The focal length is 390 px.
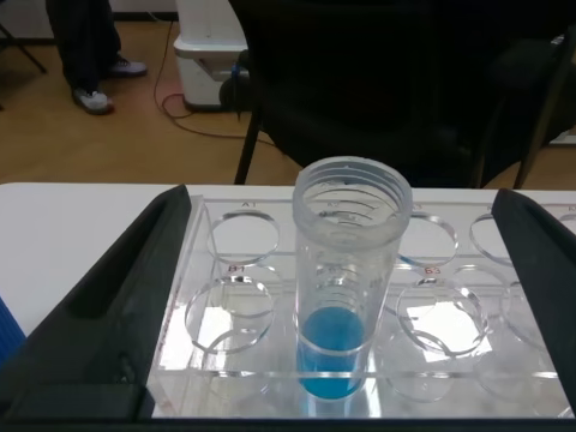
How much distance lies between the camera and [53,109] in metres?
1.858

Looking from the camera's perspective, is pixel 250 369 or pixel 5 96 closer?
pixel 250 369

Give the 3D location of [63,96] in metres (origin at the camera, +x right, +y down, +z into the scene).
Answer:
(-1.096, -0.584, 1.948)

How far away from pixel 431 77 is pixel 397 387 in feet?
1.561

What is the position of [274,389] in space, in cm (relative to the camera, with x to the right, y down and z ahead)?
(-0.6, 7.9, 17.6)

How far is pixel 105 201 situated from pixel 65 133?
167.3 cm

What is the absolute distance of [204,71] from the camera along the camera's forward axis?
5.583 ft

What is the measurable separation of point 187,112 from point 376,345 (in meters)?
1.788

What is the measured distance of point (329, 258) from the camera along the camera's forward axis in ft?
0.320

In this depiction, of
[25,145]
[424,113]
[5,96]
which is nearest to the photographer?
[424,113]

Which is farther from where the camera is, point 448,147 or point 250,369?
point 448,147

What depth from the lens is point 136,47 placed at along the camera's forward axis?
2403 millimetres

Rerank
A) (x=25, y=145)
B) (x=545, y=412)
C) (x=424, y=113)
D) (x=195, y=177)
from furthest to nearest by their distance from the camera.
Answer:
(x=25, y=145)
(x=195, y=177)
(x=424, y=113)
(x=545, y=412)

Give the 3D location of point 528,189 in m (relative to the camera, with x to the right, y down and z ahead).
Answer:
(0.886, -0.099, 1.366)

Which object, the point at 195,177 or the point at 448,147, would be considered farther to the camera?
the point at 195,177

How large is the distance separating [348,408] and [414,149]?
541 millimetres

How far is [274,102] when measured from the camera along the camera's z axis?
815 millimetres

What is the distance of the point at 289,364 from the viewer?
181 mm

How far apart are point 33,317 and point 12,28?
2.912 meters

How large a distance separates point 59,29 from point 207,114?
668mm

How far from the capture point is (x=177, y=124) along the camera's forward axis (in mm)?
1745

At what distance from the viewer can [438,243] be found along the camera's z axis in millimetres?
237

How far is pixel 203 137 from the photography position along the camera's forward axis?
65.35 inches
